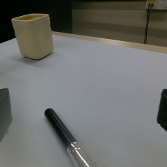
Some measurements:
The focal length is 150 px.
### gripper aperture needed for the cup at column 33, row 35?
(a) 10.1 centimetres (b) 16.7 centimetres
a

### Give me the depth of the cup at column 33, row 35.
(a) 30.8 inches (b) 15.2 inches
b

